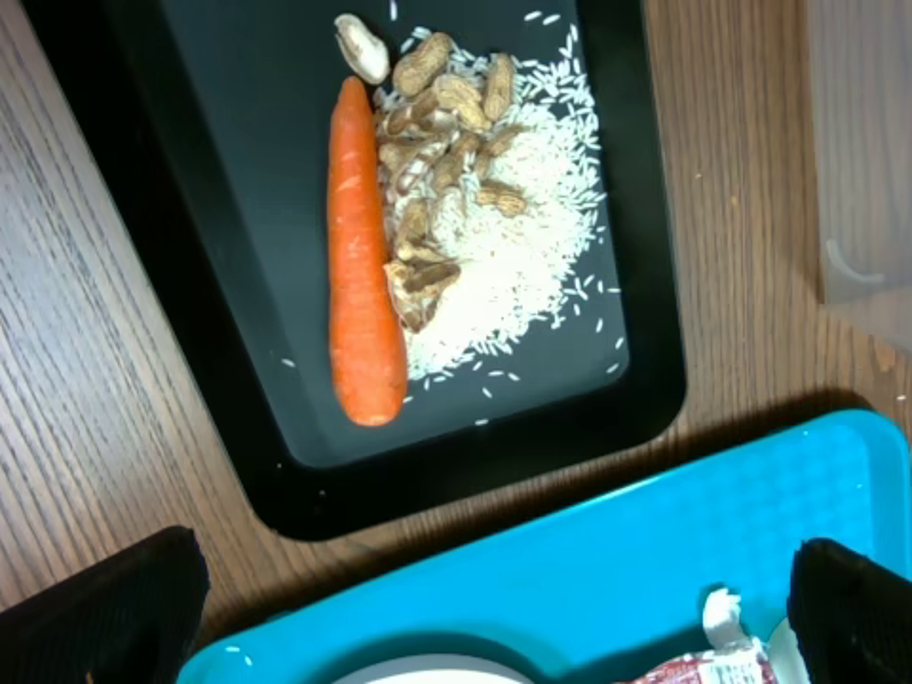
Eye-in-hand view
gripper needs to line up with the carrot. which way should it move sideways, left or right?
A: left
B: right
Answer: A
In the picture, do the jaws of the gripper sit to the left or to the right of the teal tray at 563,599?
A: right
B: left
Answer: B
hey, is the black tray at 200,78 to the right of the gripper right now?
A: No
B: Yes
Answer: A
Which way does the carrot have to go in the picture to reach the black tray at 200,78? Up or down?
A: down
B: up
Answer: B
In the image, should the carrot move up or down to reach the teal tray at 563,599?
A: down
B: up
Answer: A
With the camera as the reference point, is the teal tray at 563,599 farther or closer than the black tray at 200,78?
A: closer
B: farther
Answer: B
